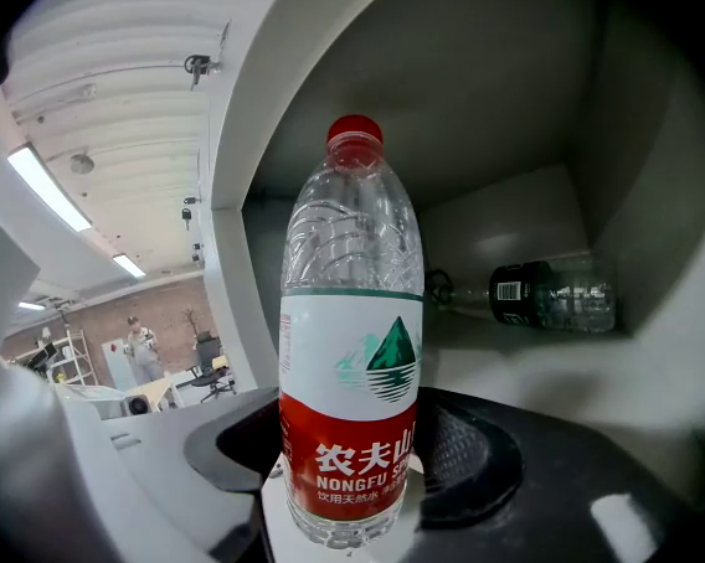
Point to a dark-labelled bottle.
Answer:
(555, 297)

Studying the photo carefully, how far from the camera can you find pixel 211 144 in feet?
0.389

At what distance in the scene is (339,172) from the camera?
0.089m

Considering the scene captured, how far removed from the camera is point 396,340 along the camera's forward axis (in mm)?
68

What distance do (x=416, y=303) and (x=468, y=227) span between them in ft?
1.120

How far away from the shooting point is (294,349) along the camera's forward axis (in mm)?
70

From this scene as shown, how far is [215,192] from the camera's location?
0.383ft

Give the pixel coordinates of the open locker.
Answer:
(510, 120)

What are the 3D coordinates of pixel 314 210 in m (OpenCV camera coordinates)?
(-0.017, -0.033, 0.082)

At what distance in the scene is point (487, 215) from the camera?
0.298m

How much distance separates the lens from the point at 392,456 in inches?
2.39

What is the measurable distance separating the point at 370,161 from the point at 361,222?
1.77 inches

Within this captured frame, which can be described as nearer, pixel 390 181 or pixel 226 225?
pixel 390 181

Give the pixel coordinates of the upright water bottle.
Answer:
(349,344)

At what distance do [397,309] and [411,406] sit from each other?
0.151 ft

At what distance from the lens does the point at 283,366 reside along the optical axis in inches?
2.89

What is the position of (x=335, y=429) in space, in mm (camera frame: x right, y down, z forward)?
(-6, 55, 58)

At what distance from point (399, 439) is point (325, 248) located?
0.287ft

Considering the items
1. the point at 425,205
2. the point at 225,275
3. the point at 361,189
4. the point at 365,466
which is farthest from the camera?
the point at 425,205
